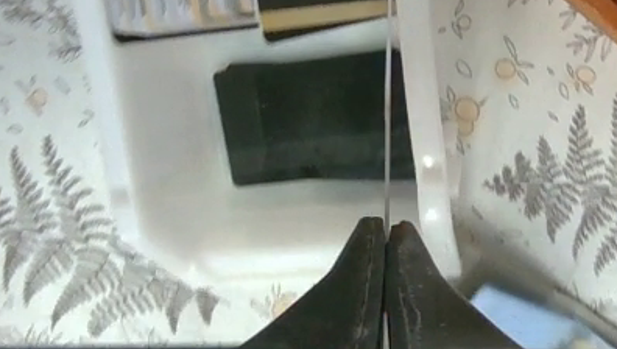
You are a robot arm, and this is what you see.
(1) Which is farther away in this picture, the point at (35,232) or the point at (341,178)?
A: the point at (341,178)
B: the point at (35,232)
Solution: B: the point at (35,232)
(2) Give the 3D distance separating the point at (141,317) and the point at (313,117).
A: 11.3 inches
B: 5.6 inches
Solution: B: 5.6 inches
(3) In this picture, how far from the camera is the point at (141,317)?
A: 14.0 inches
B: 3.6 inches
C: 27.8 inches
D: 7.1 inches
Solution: A: 14.0 inches
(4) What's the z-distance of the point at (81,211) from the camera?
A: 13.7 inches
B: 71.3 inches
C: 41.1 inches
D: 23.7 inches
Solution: A: 13.7 inches
